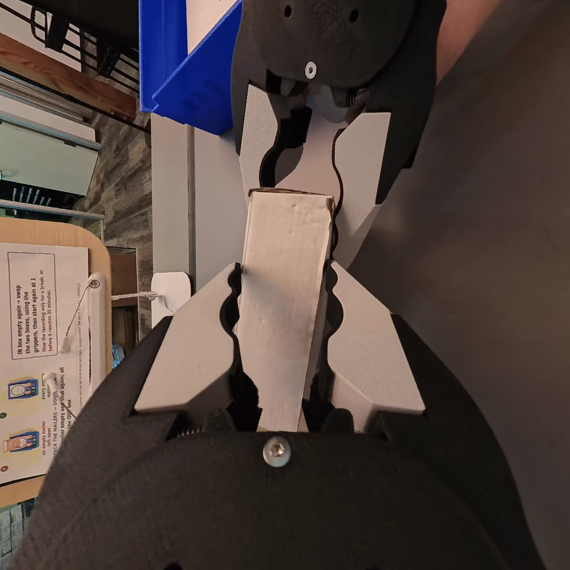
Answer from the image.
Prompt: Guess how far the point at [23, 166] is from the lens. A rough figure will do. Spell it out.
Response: Three hundred thirteen centimetres.

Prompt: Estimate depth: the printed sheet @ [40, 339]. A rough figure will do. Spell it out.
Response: Twenty-nine centimetres.

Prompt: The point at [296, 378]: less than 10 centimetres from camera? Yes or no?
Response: No.

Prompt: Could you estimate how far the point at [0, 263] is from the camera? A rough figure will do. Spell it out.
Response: Twenty-seven centimetres.

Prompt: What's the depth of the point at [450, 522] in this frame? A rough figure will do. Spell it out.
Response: Four centimetres.

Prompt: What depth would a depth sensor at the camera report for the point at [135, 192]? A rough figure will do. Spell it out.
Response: Two hundred fifty centimetres.

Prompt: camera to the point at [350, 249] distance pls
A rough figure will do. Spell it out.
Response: Fifteen centimetres.

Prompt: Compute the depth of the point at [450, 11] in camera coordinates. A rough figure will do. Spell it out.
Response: Ten centimetres.

